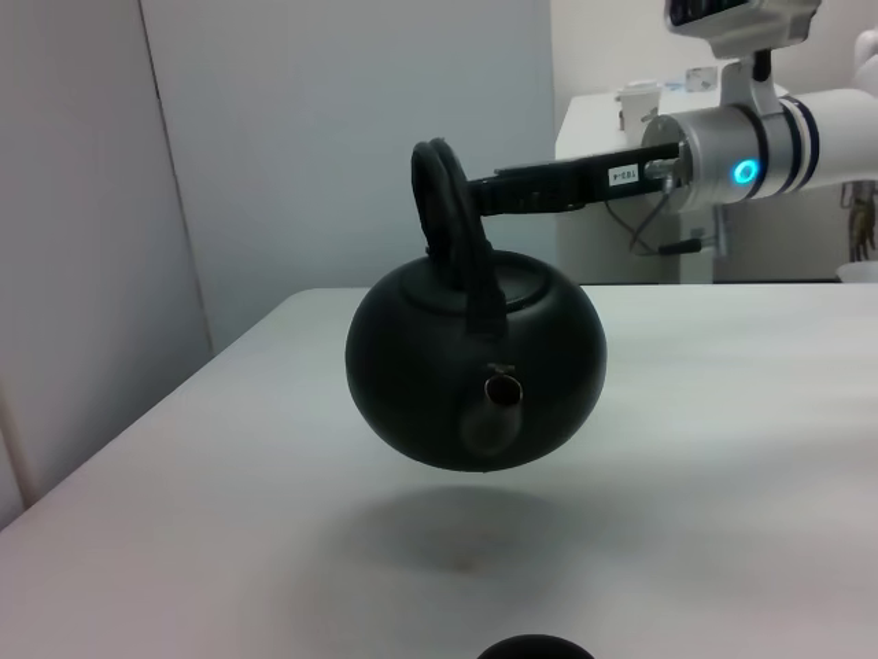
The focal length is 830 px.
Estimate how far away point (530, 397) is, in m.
0.362
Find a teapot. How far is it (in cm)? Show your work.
Location: (476, 349)
Edges: (362, 414), (530, 258)
Size in the image = √((530 − 362)² + (414 − 258)²) = 229 px
True size ≈ 10.9 cm
Distance from the camera = focal length × true size ÷ size in the image = 830 × 10.9 ÷ 229 = 39.5 cm
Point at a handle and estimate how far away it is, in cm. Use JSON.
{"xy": [456, 206], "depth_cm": 35.7}
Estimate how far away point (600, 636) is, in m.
0.368
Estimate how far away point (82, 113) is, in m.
0.665
